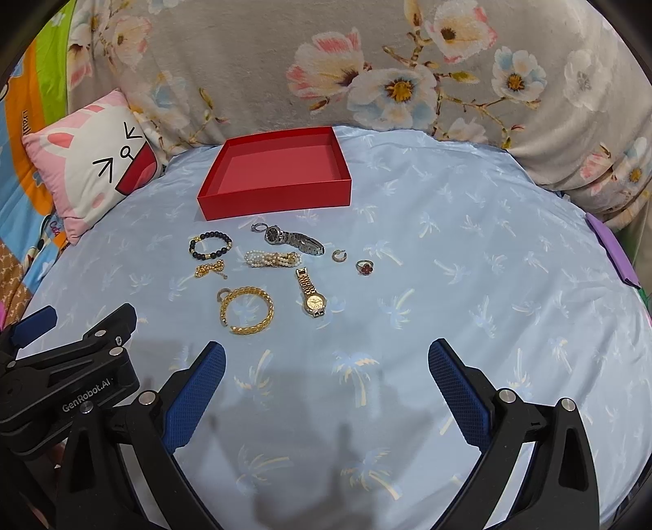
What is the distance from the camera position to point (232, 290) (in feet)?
0.914

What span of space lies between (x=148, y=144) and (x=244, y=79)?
0.348 metres

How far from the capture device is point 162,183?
485mm

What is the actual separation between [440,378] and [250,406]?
0.545 feet

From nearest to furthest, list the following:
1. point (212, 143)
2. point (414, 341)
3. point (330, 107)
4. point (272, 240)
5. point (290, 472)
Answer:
1. point (290, 472)
2. point (414, 341)
3. point (272, 240)
4. point (330, 107)
5. point (212, 143)

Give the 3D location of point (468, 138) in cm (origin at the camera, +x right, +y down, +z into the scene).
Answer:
(38.2, -36.8, 53.6)

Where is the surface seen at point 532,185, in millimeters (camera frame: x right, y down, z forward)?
(547, -236, 478)

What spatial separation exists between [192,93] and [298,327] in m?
0.641

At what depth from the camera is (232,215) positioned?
0.377 m

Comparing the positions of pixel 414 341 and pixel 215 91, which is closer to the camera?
pixel 414 341

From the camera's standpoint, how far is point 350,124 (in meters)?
0.564

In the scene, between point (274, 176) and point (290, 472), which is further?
point (274, 176)

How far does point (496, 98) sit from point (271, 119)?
0.585 metres

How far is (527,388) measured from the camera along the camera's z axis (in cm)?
18.0

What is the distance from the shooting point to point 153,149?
0.559 meters

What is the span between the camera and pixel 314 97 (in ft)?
1.642

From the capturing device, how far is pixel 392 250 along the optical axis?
322 mm

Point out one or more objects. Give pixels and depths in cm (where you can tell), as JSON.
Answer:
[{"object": "floral blanket", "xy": [367, 73], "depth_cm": 43.6}, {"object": "empty red box", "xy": [277, 200], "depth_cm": 36.9}, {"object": "black bead bracelet", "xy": [210, 246]}, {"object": "silver watch", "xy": [294, 239], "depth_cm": 32.9}, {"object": "gold cuff", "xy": [247, 310], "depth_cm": 26.1}, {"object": "pearl bracelet", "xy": [272, 259]}]
